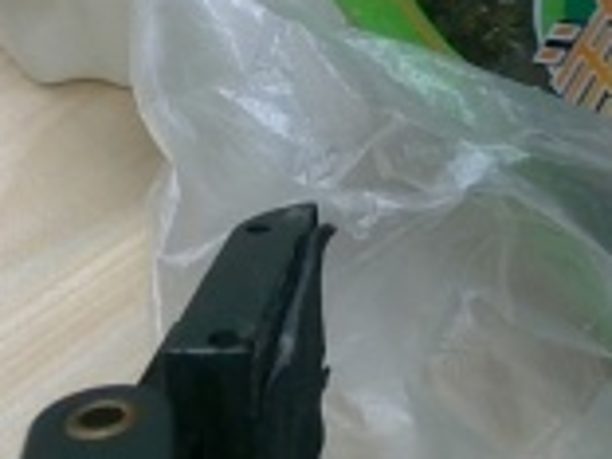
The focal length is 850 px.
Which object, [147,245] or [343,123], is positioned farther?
[147,245]

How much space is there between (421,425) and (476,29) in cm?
6.8

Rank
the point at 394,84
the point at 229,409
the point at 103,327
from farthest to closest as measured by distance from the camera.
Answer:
the point at 103,327 > the point at 394,84 > the point at 229,409

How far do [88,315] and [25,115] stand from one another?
2.49 inches

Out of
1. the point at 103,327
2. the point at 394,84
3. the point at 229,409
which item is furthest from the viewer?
the point at 103,327

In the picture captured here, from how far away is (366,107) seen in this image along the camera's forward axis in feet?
0.423

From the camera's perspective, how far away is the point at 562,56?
0.142m

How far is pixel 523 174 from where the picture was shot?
12.4 centimetres

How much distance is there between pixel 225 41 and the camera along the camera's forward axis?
0.450 ft

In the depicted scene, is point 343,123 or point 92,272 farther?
point 92,272

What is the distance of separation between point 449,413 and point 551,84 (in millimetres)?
58

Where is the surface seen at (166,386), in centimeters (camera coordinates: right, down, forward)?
(-1.1, 1.3, 7.3)

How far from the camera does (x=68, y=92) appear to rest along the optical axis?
0.227 metres

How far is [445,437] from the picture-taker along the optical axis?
143 mm

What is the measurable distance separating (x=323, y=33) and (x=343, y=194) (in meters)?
0.025

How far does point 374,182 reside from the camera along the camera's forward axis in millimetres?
129

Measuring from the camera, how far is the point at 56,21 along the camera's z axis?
0.199 m

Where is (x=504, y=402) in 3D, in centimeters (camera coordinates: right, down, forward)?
(3.3, 2.9, 14.1)

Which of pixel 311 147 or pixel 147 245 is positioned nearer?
pixel 311 147

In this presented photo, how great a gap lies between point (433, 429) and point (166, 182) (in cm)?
8.8

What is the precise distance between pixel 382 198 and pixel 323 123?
0.048ft

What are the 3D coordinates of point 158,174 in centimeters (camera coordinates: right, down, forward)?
(-3.4, -1.3, 20.8)

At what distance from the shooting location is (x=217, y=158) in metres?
0.138
